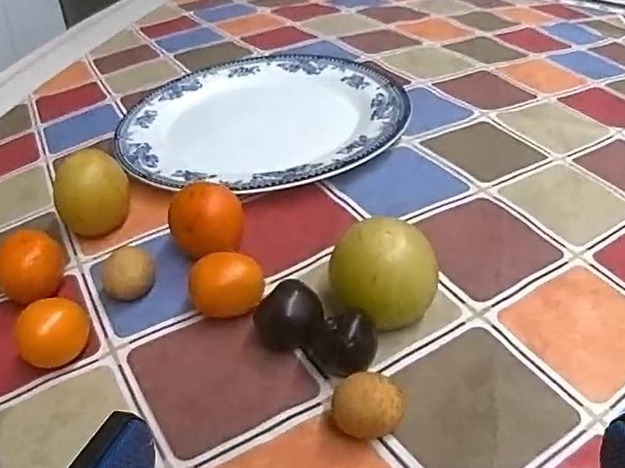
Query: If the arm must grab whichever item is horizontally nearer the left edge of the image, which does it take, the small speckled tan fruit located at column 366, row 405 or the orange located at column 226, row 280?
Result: the orange
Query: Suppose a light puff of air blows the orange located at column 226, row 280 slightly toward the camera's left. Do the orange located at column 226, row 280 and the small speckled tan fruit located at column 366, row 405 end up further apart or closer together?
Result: further apart
